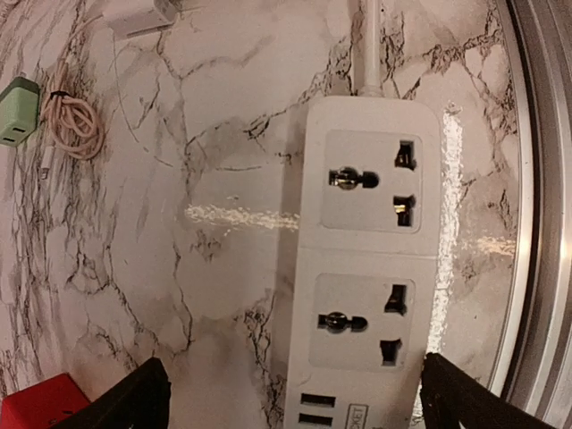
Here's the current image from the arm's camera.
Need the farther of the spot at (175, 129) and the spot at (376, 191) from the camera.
spot at (175, 129)
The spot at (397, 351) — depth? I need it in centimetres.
9.4
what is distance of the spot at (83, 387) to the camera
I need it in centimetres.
15.5
